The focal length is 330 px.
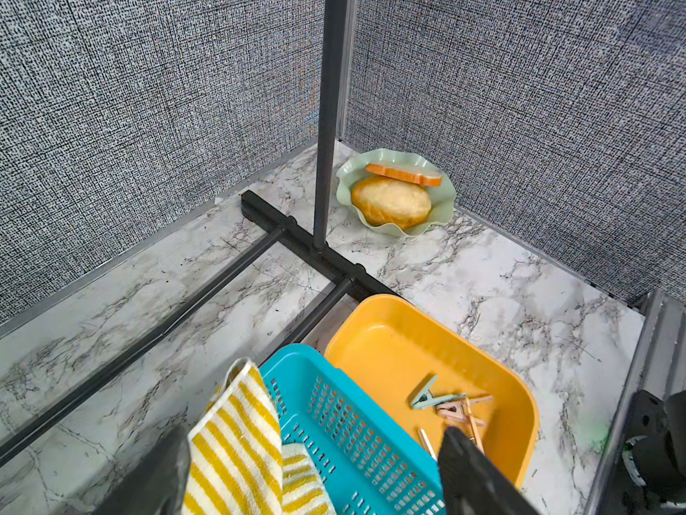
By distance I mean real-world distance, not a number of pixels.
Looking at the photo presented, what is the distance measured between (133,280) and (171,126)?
0.246m

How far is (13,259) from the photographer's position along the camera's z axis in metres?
0.432

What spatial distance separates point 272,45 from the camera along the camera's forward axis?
608mm

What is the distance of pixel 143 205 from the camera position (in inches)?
21.68

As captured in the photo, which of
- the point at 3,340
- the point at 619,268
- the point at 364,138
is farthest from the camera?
the point at 364,138

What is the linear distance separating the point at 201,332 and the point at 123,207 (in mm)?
248

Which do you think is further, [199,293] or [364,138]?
[364,138]

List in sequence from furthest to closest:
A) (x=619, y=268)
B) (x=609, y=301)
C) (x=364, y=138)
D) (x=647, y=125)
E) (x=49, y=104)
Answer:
(x=364, y=138) > (x=619, y=268) > (x=609, y=301) > (x=647, y=125) > (x=49, y=104)

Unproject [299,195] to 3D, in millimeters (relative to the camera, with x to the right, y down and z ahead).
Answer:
(-91, -119, 675)

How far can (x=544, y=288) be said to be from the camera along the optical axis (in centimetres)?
60.6

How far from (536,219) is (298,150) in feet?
1.669

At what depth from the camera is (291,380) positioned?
39.0cm

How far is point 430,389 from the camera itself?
47.2 centimetres

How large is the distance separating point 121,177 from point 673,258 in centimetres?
89.6

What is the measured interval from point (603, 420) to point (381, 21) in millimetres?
709

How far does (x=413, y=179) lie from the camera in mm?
584

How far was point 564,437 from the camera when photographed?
1.521ft

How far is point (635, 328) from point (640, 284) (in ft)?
0.346

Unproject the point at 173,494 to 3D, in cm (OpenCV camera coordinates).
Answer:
(-4.3, 5.5, 8.0)

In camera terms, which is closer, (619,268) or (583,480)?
(583,480)

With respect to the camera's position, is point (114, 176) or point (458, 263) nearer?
point (114, 176)

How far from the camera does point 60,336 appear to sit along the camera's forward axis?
439 millimetres

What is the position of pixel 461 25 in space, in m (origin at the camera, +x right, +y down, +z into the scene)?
(0.195, -0.368, 0.584)
